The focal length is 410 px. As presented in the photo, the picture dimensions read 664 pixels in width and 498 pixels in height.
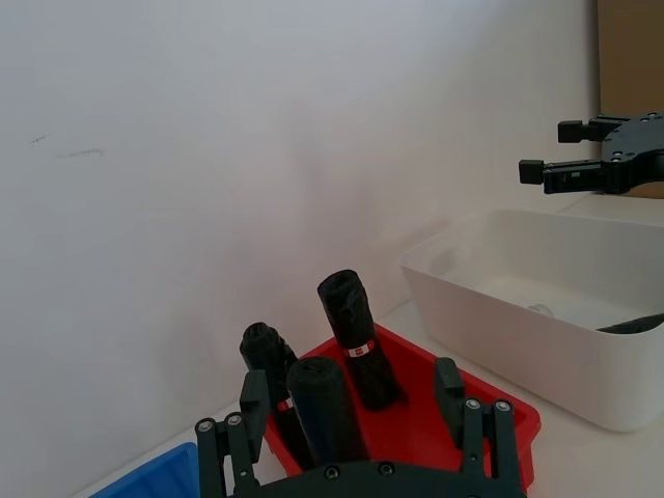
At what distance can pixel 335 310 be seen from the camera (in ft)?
1.298

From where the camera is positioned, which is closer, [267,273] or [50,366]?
[50,366]

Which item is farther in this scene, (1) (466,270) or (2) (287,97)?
(1) (466,270)

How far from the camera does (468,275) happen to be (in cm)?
60.2

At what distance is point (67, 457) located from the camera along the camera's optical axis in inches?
17.77

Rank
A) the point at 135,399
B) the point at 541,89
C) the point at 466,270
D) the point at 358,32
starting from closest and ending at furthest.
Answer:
the point at 135,399
the point at 358,32
the point at 466,270
the point at 541,89

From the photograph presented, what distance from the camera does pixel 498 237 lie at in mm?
597

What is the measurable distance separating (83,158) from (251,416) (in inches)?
14.69

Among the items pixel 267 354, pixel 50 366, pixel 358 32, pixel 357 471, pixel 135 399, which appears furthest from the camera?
pixel 358 32

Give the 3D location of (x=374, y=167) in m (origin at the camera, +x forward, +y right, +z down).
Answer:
(0.581, 0.057, -0.108)

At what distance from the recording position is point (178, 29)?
17.12 inches

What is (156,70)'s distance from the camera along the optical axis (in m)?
0.431

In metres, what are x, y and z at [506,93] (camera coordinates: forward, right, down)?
(0.675, 0.287, -0.249)

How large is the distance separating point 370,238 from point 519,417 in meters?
0.328

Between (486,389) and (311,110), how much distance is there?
1.238 feet

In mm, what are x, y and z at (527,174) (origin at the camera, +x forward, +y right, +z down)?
(327, 156, -55)

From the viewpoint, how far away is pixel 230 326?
1.705 ft

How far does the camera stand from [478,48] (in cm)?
63.1

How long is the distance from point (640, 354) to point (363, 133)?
39.9 cm

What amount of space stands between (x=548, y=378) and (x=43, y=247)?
1.649 feet

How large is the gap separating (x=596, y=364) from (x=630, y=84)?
61.5cm

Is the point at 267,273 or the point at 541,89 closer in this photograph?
the point at 267,273

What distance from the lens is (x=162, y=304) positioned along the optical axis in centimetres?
47.4
